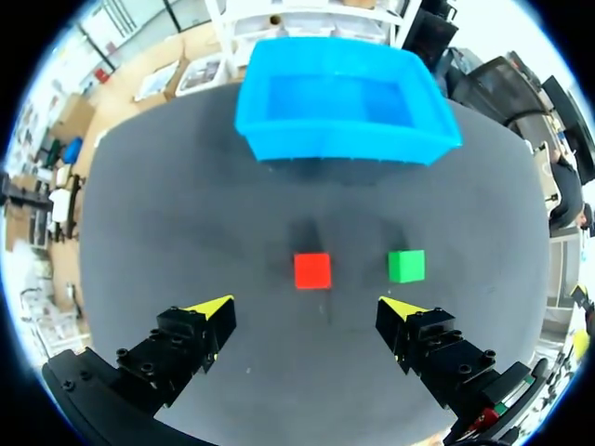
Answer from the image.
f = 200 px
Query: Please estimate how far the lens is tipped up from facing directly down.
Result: 9°
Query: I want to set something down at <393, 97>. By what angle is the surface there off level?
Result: 3°
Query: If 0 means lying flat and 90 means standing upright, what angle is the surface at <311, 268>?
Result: 1°
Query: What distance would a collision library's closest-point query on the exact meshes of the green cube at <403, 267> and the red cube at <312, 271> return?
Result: 3 inches
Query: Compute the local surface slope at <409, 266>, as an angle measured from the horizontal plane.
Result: 2°
